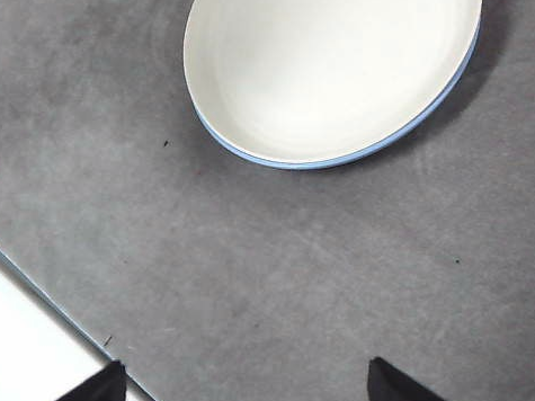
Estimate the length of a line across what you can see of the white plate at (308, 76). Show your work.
Physical size ≈ 18.5 cm
Edge pixels: (186, 77), (457, 77)
Size in the image = 457 - 186 = 271 px
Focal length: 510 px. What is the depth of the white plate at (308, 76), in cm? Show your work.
Depth = focal length · physical size / size in the image = 510 · 18.5 / 271 = 34.8 cm
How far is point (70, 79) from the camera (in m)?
0.459
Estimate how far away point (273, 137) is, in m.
0.356
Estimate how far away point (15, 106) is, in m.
0.475
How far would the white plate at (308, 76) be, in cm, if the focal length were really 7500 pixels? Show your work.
Depth = focal length · physical size / size in the image = 7500 · 18.5 / 271 = 512.0 cm
